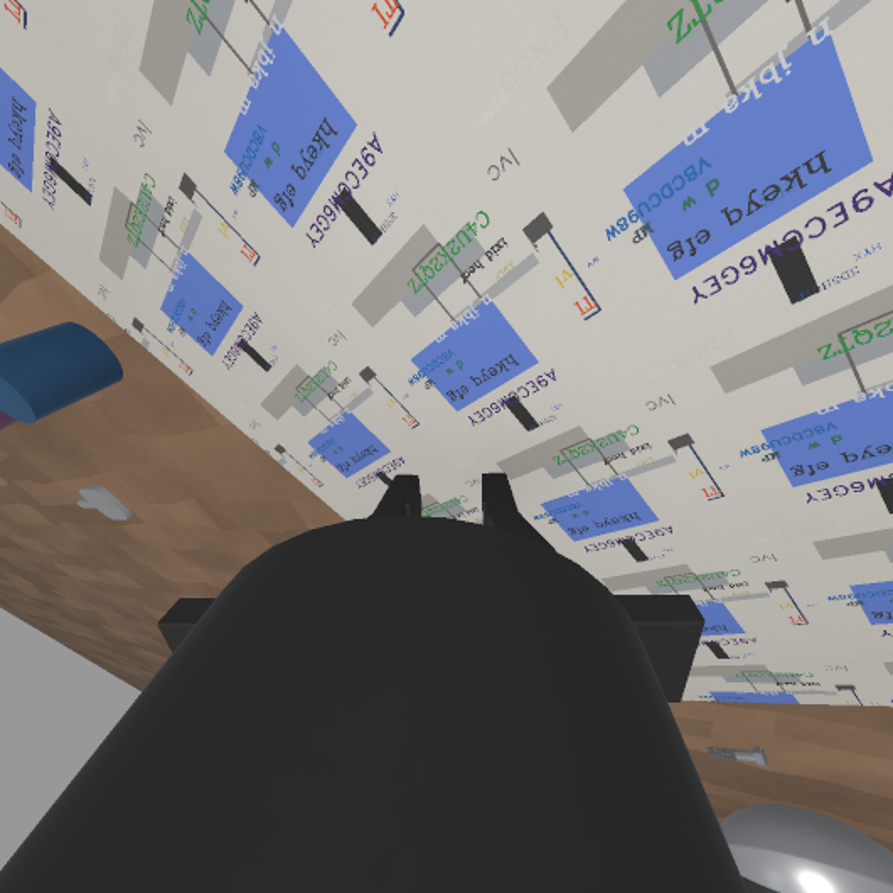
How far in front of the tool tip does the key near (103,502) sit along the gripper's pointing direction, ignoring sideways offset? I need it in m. About 0.080 meters along the axis.
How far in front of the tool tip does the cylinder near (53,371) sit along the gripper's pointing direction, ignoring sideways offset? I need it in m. About 0.018 meters along the axis.
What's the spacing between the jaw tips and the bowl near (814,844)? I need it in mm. Something like 241 millimeters.
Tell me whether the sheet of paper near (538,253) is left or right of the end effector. That's right.
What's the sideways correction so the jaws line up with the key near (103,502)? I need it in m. Estimate: 0.215 meters to the left.
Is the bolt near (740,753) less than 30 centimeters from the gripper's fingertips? yes
